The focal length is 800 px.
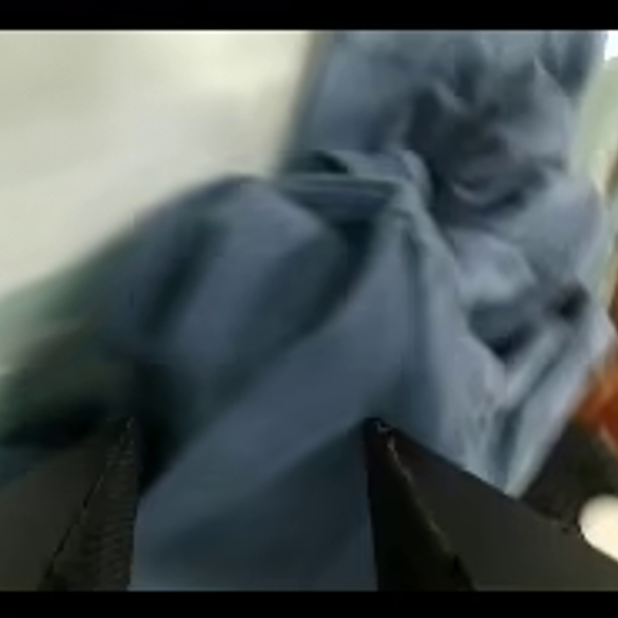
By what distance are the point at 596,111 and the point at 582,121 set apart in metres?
0.022

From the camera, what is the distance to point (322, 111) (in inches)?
10.40

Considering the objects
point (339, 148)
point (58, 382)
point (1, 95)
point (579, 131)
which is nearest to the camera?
point (1, 95)

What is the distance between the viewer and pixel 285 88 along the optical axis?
24.5cm

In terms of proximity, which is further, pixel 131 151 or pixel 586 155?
pixel 586 155

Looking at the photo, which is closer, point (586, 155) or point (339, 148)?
point (339, 148)

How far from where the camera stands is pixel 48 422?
21.7 cm

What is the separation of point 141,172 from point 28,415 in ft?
0.234

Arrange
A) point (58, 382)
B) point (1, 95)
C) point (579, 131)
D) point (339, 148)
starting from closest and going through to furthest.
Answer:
point (1, 95)
point (58, 382)
point (339, 148)
point (579, 131)

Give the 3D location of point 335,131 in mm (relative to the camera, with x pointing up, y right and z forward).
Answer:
(59, 9, 271)

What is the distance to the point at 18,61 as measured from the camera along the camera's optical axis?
16.6cm

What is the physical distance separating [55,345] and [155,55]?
0.257 feet

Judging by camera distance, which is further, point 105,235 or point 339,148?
point 339,148

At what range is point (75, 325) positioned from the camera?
21.1 cm

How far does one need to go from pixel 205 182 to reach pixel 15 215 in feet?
0.214

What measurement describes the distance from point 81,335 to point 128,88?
67 millimetres

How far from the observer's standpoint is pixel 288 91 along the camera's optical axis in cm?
24.7

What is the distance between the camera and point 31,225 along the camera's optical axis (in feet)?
0.609

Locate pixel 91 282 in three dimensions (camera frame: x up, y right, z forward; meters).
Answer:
(0.007, -0.057, 0.210)

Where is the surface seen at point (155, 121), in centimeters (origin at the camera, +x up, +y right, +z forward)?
(4.8, -3.9, 20.5)

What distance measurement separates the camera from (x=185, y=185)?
225 millimetres

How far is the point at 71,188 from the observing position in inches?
7.52

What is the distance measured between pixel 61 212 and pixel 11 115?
29 millimetres
